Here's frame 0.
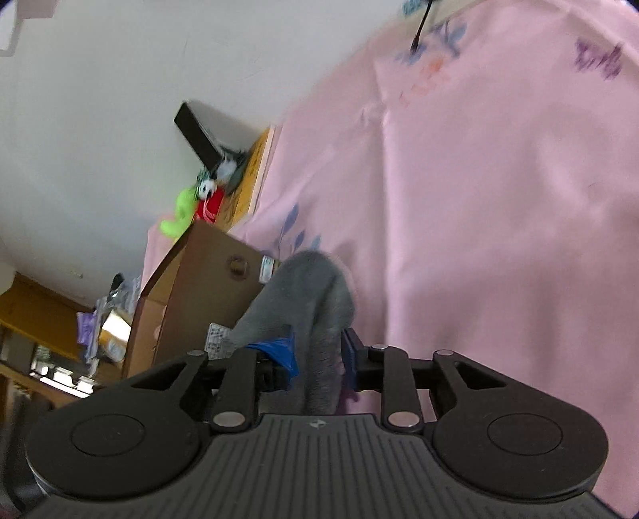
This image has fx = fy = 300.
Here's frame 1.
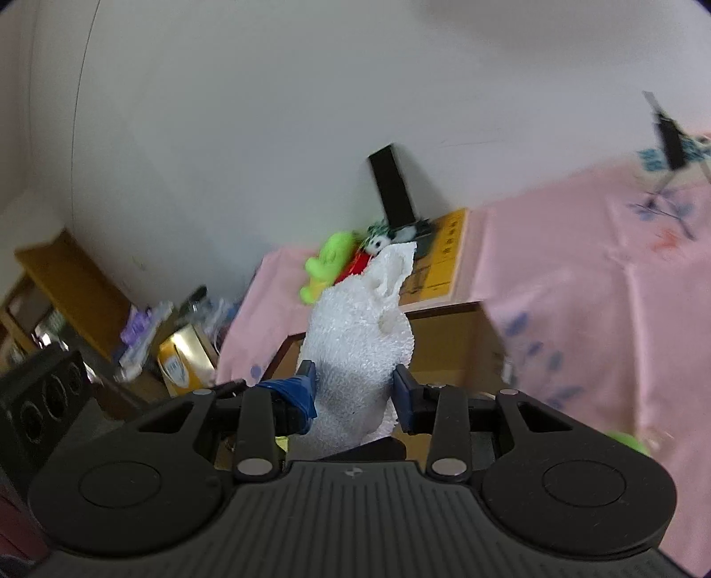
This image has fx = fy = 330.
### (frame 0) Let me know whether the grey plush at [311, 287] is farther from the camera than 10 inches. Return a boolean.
false

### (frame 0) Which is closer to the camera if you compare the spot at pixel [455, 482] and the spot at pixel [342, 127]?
the spot at pixel [455, 482]

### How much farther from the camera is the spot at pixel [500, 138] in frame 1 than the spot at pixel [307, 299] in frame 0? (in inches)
11.6 inches

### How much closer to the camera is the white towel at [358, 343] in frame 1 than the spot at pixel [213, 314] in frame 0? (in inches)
4.0 inches

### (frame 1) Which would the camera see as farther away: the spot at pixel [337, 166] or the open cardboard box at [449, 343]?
the spot at pixel [337, 166]

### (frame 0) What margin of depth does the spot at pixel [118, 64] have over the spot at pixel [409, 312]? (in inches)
9.0 inches

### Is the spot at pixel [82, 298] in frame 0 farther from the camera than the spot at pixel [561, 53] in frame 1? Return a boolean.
true

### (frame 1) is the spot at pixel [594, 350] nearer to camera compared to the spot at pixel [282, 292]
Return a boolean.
true

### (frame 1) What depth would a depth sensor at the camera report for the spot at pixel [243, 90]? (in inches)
23.5 inches

